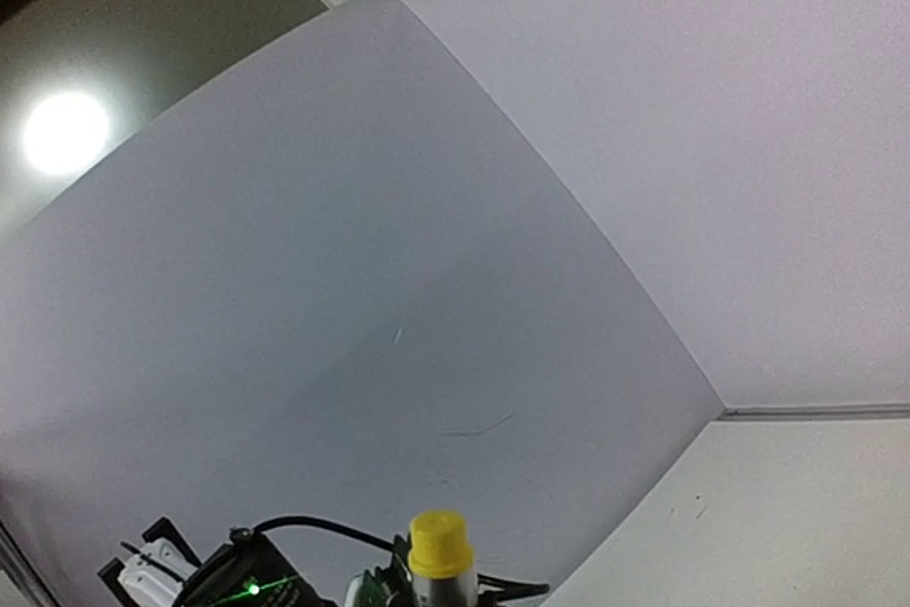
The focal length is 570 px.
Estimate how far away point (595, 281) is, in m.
0.90
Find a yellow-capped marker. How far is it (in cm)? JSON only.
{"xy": [439, 556], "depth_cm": 8.7}
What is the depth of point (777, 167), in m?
0.54
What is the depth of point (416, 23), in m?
0.88
